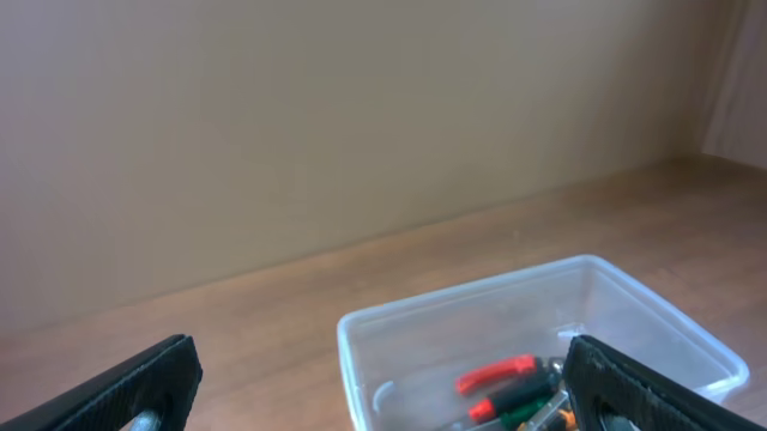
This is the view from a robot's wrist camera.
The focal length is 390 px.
Q: Question for the scene: gripper goes 0.1 m ahead in its facing direction — is the container at (416, 340) still beyond it?
A: Yes
Q: The container at (416, 340), left or right of the fingertips, and how much? Round it.
A: 0.04 m right
